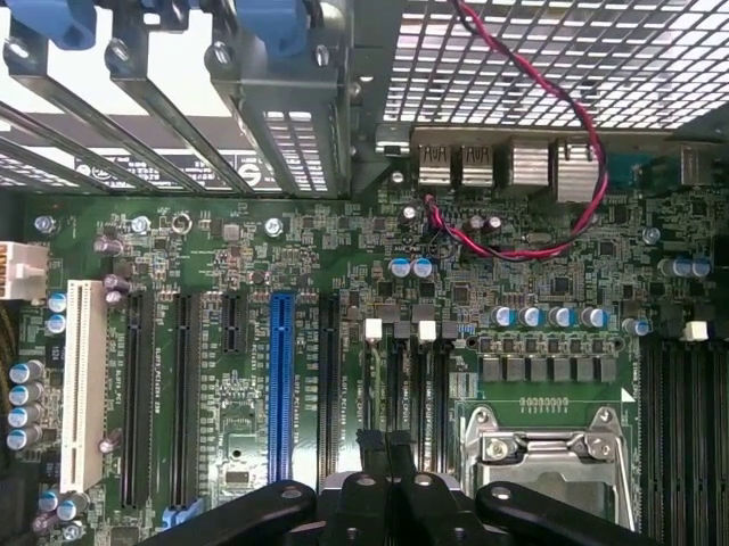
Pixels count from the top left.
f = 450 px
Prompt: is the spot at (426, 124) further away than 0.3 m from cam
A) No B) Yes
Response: A

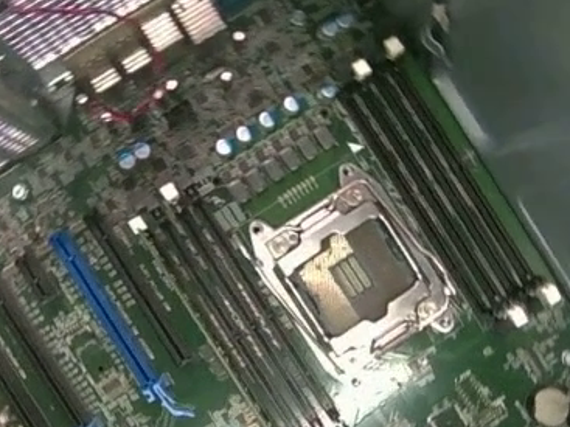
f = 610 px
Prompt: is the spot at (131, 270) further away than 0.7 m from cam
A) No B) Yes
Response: A

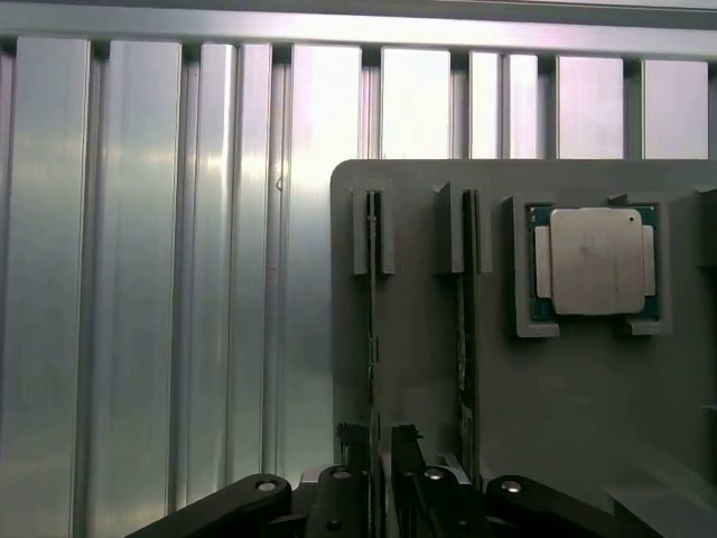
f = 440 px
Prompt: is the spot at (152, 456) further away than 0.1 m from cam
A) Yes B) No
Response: A

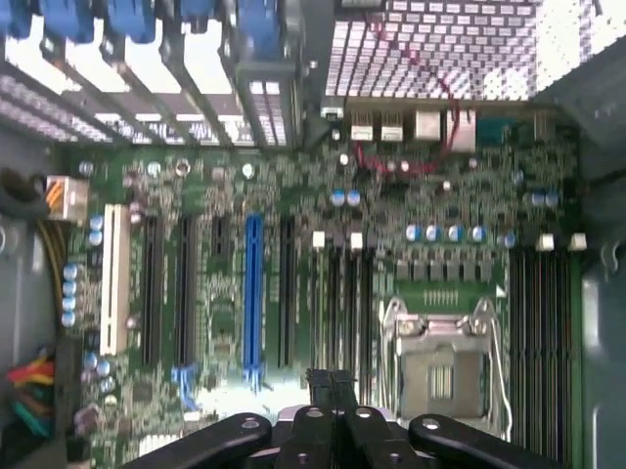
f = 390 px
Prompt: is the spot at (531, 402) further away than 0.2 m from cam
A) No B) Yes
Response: B

